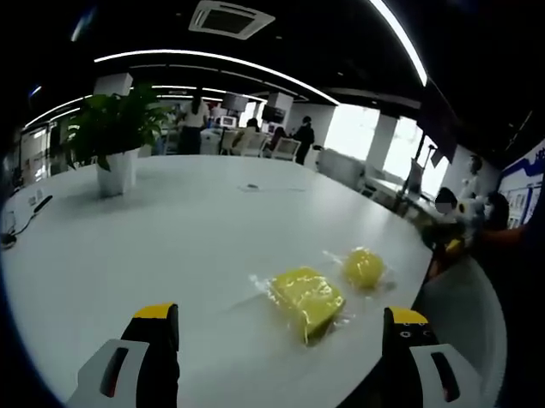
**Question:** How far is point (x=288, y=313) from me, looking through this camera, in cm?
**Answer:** 18.3 cm

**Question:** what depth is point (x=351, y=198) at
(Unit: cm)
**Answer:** 84.8 cm

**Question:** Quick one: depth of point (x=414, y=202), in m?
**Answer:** 0.800 m

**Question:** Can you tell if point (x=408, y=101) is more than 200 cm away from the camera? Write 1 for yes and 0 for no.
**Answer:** 1

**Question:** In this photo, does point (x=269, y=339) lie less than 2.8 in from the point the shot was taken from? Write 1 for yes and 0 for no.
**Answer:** 0

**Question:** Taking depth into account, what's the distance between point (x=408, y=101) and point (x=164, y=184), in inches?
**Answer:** 180.8 in

